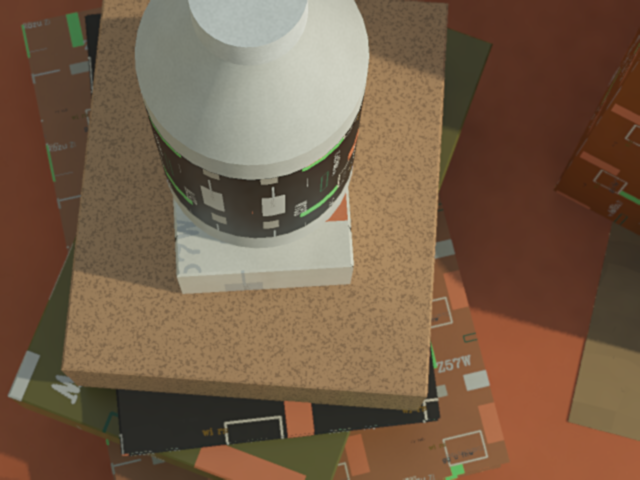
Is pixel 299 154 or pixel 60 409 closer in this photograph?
pixel 299 154

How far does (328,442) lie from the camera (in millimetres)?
564

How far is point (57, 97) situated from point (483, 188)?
0.19 m

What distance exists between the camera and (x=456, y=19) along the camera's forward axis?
0.68 m

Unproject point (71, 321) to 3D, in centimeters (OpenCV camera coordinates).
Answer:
(-8.8, 2.9, 52.0)

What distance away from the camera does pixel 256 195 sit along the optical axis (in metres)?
0.43

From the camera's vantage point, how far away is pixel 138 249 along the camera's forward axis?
52.6 cm

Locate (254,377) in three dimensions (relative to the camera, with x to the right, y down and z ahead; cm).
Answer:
(-2.3, 4.8, 51.7)

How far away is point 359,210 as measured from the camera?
53.2 cm

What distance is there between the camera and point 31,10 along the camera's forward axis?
67.2 centimetres

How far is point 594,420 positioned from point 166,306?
0.696 feet

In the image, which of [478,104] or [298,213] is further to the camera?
[478,104]

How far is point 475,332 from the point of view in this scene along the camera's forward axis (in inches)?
24.22

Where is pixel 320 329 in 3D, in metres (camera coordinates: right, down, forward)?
(0.000, 0.032, 0.521)

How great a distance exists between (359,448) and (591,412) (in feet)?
0.35

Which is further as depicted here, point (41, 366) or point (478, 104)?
point (478, 104)

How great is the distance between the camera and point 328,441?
0.56 metres

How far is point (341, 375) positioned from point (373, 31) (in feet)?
0.42

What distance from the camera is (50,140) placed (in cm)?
63.0

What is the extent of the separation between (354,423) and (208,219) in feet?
0.40

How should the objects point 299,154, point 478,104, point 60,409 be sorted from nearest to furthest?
point 299,154, point 60,409, point 478,104

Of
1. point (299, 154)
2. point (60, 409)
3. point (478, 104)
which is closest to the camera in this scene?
point (299, 154)

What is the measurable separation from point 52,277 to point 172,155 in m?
0.23
